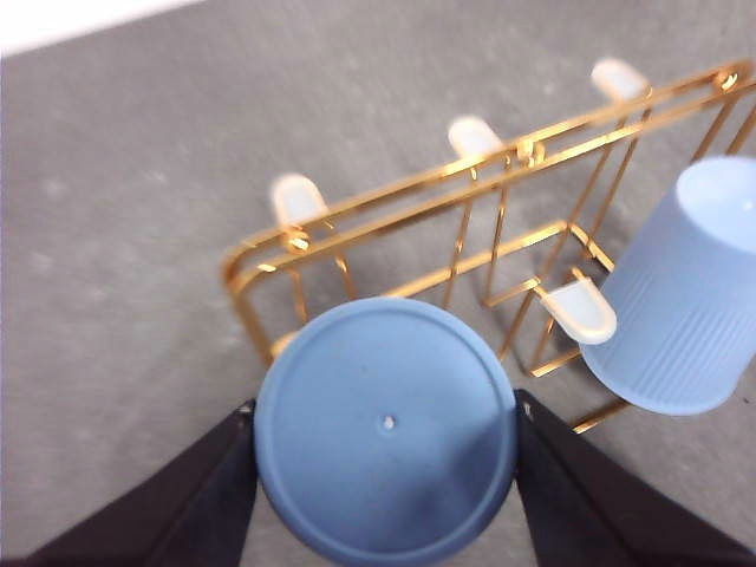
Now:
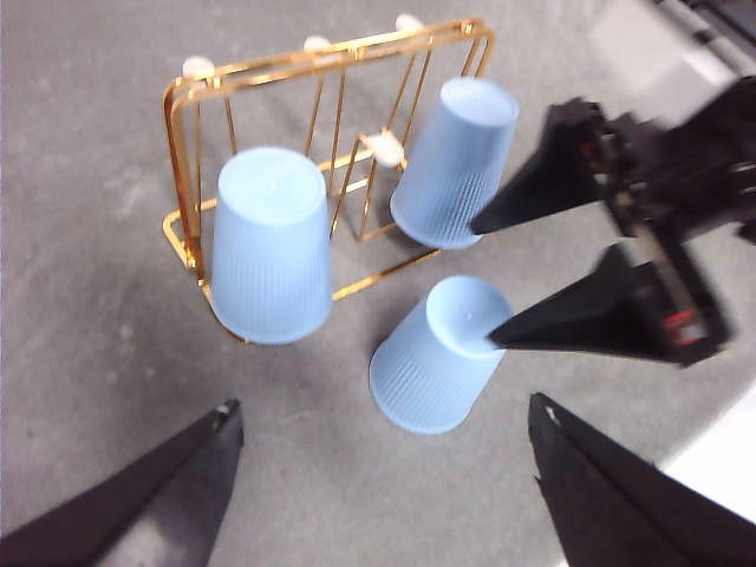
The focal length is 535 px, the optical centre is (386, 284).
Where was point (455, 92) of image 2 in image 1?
[700, 189]
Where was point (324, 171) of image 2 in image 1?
[478, 268]
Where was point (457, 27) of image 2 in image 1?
[709, 81]
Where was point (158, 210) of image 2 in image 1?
[270, 335]
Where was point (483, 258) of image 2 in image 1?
[724, 401]
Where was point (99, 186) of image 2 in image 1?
[207, 303]
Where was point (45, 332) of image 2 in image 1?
hidden
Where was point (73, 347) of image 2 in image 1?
hidden
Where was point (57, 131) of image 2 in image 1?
[167, 234]
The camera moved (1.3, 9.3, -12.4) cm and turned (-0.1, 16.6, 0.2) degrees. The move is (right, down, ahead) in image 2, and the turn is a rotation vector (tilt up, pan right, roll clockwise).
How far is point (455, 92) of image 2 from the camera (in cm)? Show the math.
Same point in image 1: (700, 189)
Lens distortion: small
With the camera's turn undone = (700, 189) rotated by (0.1, -16.6, -0.2) degrees = (517, 198)
Shift in y = 198 - 92 = 106 px
Pixels from centre = 198 - 284 = -86 px
Depth = (focal length * move down - pixels from centre * move ahead) / shift = (535 * 9.3 - (-86) * (-12.4)) / 106 = (4975.5 - 1066.4) / 106 = 3909.1 / 106 = 36.9 cm
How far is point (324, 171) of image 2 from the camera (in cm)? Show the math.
Same point in image 1: (478, 268)
Lens distortion: small
With the camera's turn undone = (478, 268) rotated by (0.1, -16.6, -0.2) degrees = (322, 267)
Shift in y = 267 - 171 = 96 px
Pixels from centre = 267 - 284 = -17 px
Depth = (focal length * move down - pixels from centre * move ahead) / shift = (535 * 9.3 - (-17) * (-12.4)) / 96 = (4975.5 - 210.8) / 96 = 4764.7 / 96 = 49.6 cm
